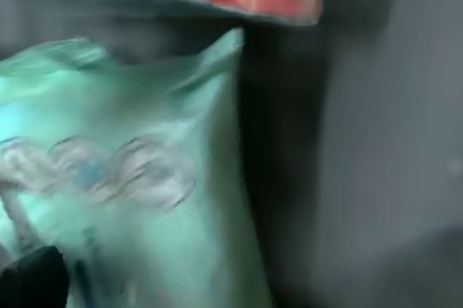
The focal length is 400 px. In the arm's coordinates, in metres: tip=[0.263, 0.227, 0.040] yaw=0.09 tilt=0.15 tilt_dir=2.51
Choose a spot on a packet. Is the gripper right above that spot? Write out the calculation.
Packet: pixel (94, 140)
Spot straight below the gripper: (277, 223)
Offset right in the picture ~ -0.033 m
Offset up in the picture ~ 0.035 m
Picture right, in the arm's axes = (cos(yaw), sin(yaw)) = (cos(0.09), sin(0.09)) = (0.996, 0.090)
Picture up, in the arm's axes = (-sin(yaw), cos(yaw)) = (-0.090, 0.996)
Move = offset right * picture right + offset up * picture up = -0.033 * (0.996, 0.090) + 0.035 * (-0.090, 0.996) = (-0.036, 0.032) m
Goal = tip + move = (0.263, 0.227) + (-0.036, 0.032) = (0.227, 0.259) m
Length of the move = sqrt((-0.036)**2 + 0.032**2) = 0.048 m
Lined up (within 0.02 m)? 0.048 >= 0.02, so no
